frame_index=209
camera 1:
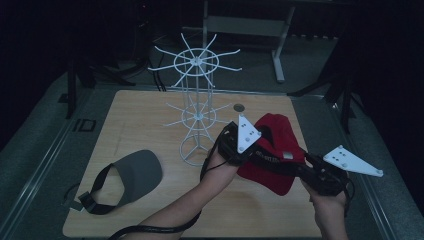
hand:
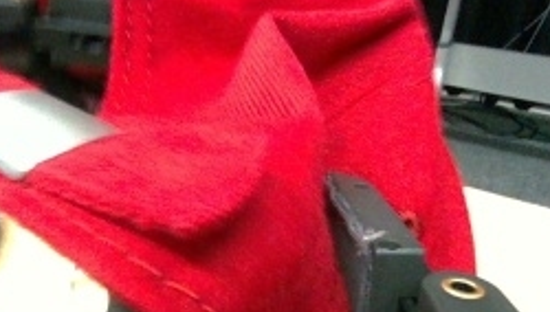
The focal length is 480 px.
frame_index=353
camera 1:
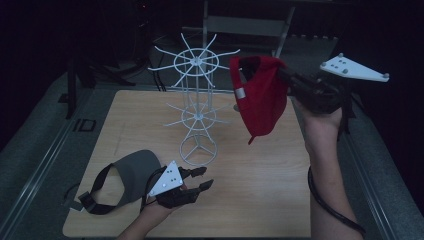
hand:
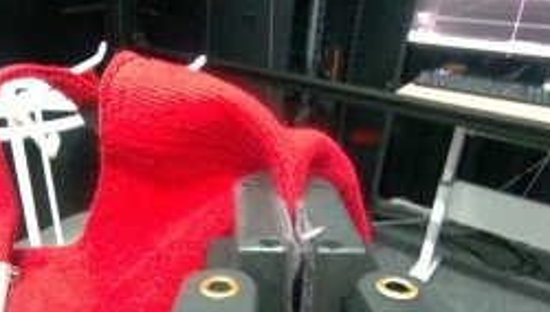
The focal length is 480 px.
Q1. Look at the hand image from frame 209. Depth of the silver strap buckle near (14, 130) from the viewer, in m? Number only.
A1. 0.087

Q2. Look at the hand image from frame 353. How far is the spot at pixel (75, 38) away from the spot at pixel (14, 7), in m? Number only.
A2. 0.228

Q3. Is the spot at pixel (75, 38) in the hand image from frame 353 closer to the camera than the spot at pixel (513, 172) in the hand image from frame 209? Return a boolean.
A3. true

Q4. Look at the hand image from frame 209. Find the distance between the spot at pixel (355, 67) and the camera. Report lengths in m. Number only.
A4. 0.144

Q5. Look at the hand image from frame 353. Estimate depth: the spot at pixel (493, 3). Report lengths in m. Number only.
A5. 1.457

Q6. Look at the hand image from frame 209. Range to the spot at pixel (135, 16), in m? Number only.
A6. 0.117

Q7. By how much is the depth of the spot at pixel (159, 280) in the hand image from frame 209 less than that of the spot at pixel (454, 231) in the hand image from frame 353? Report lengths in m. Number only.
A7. 2.101

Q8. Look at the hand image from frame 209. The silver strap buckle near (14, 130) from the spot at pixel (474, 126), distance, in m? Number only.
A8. 2.148

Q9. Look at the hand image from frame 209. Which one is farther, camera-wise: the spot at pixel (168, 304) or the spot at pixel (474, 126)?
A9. spot at pixel (474, 126)

